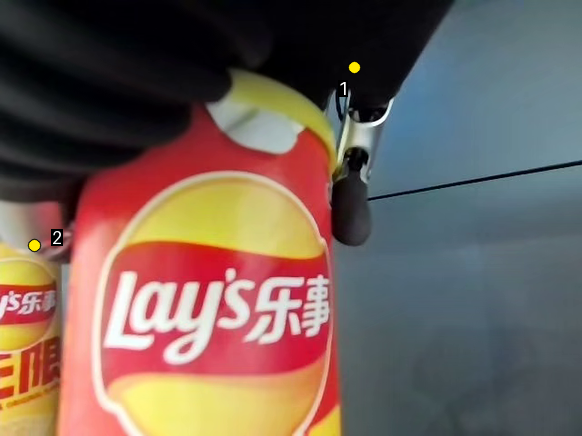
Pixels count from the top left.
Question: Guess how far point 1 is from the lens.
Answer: approx. 6.6 centimetres

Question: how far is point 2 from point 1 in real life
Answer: approx. 8.7 centimetres

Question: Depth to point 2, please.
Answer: approx. 6.9 centimetres

